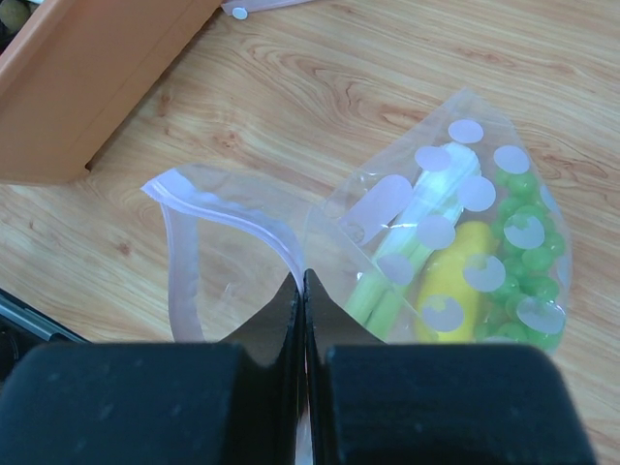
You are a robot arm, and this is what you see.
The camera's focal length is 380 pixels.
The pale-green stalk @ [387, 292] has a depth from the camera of 30 centimetres.
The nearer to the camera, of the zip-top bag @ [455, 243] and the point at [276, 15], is the zip-top bag @ [455, 243].
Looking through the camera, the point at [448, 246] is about 30 centimetres away.
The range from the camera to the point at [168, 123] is 41 centimetres.
